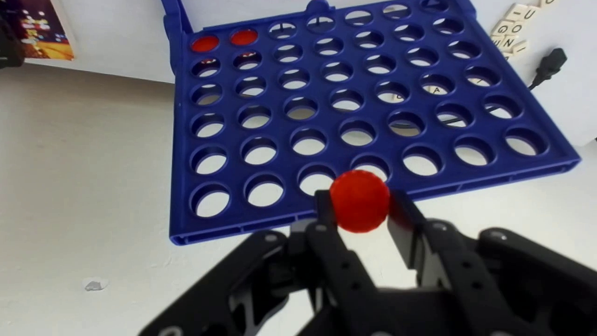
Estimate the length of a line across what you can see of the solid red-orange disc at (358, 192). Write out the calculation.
Real size ≈ 3.0 cm
Endpoints: (353, 170), (369, 231)
Size in the image = √((369 − 353)² + (231 − 170)²) = 63 px
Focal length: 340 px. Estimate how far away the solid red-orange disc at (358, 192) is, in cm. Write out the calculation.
Distance = focal length × real size / size in the image = 340 × 3.0 / 63 = 16.2 cm
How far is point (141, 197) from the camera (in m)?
0.373
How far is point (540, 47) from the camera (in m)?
0.455
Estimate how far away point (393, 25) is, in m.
0.294
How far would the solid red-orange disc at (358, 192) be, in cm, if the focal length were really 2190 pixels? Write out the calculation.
Distance = focal length × real size / size in the image = 2190 × 3.0 / 63 = 104.3 cm
